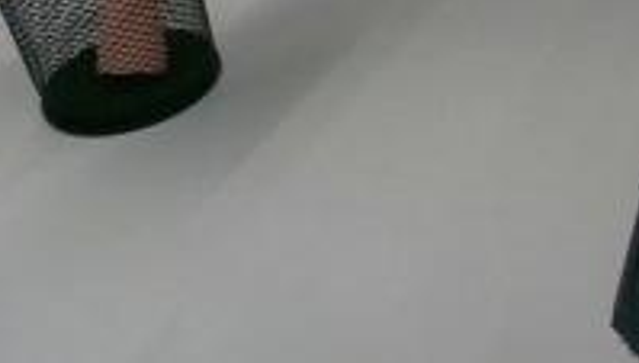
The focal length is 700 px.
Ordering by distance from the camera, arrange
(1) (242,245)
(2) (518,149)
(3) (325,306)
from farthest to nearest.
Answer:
(2) (518,149) > (1) (242,245) > (3) (325,306)

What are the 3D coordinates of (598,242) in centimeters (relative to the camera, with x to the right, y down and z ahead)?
(7.8, 1.8, 20.5)

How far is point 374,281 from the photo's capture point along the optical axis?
20.3 centimetres

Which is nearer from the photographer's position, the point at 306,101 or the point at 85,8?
the point at 85,8

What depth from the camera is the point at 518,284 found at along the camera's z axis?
7.71 inches

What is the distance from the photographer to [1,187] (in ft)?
0.869

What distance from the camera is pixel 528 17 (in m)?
0.318

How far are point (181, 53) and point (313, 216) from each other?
103mm

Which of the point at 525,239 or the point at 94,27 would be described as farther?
the point at 94,27

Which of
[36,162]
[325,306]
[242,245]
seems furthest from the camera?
[36,162]

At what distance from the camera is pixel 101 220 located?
0.241 metres

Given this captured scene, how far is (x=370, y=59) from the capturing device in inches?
12.05

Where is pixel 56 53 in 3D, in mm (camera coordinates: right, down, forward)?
(-104, -51, 268)

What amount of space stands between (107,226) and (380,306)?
10.2 cm

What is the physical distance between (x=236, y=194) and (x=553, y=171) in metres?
0.104

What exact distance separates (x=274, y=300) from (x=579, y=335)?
0.264 feet

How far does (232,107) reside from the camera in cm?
29.0

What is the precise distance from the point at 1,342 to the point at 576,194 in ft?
0.593

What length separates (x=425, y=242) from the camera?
0.213 metres

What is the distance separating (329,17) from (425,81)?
0.079 m

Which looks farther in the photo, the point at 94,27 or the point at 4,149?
the point at 4,149

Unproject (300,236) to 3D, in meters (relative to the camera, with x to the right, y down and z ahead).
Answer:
(-0.007, 0.018, 0.222)

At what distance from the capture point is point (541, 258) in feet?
0.666
